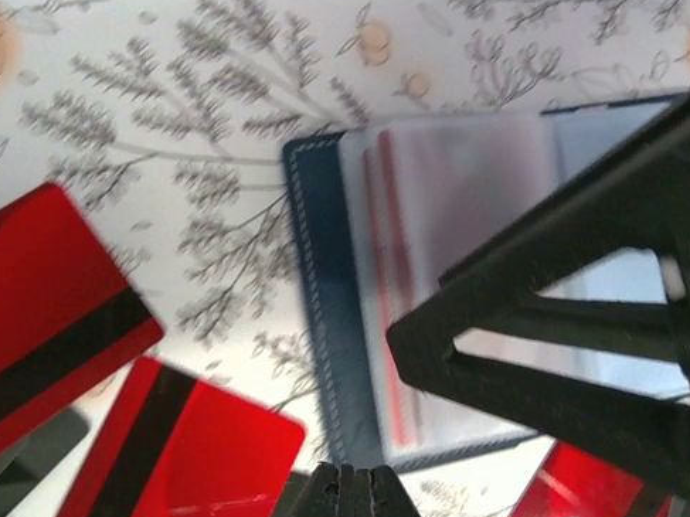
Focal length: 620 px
| distance the surface at <286, 176> to the surface at <384, 179> | 1 inch |
| sensor-to-surface at <286, 176> distance | 7 inches |
| camera range to the surface at <99, 329> | 7 inches |
| the surface at <373, 371>–the surface at <99, 329> distance | 3 inches |
